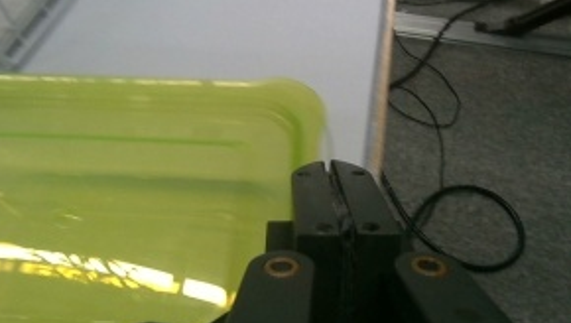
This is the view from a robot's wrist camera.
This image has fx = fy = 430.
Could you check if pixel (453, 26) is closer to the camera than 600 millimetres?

No

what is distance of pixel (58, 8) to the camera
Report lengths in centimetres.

25.3

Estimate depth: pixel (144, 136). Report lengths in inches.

7.7

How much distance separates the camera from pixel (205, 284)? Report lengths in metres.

0.162

